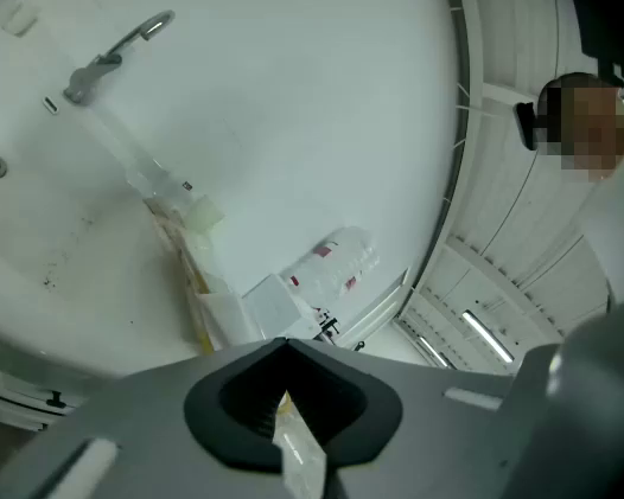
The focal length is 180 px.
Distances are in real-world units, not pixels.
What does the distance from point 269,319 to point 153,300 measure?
23.67 inches

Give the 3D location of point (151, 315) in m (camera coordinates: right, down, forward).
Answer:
(-0.170, 0.072, 0.139)

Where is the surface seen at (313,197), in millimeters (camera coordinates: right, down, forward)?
(10, -217, 732)

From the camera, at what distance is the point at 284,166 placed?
1.882 feet

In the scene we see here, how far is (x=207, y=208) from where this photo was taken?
0.387m

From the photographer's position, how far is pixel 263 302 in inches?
30.09

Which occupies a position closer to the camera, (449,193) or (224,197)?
(224,197)

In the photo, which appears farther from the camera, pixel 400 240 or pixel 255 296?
pixel 400 240

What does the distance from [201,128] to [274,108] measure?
0.720 feet

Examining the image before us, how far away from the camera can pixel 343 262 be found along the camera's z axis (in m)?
0.812

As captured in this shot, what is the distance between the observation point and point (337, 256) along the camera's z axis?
2.701ft

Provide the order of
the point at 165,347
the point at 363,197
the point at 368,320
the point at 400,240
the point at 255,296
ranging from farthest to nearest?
the point at 368,320 → the point at 400,240 → the point at 363,197 → the point at 255,296 → the point at 165,347

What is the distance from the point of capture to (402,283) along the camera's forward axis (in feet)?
11.402

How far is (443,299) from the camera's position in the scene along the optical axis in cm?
336.9

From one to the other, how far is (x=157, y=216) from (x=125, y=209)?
7.4 cm

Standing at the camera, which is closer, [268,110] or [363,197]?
[268,110]

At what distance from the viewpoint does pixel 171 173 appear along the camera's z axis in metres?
0.363

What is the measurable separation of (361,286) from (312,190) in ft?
4.068

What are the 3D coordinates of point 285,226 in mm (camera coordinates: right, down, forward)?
(-110, -95, 733)

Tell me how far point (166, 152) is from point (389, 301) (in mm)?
4342

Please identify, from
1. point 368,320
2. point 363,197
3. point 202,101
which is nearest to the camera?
point 202,101

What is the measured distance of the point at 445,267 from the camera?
2665 mm

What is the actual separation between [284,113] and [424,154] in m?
1.074
